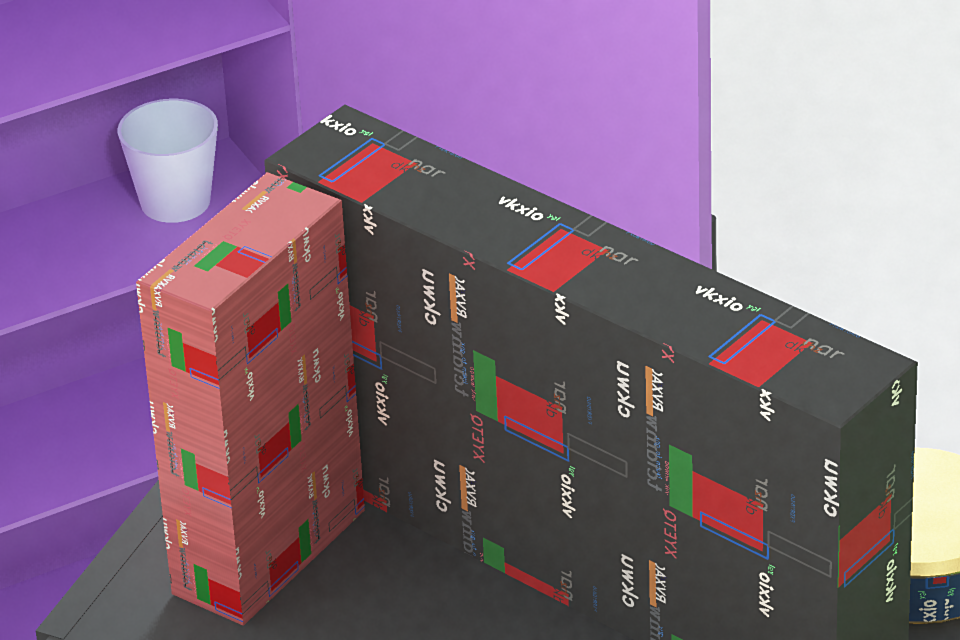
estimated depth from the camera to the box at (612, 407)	1.66 metres
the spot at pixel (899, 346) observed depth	3.92 metres
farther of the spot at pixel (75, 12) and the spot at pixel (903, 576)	The spot at pixel (75, 12)
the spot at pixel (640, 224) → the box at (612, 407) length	1.43 metres
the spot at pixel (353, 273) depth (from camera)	1.73 metres
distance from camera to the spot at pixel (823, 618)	1.64 metres
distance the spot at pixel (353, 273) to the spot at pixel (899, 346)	2.23 metres
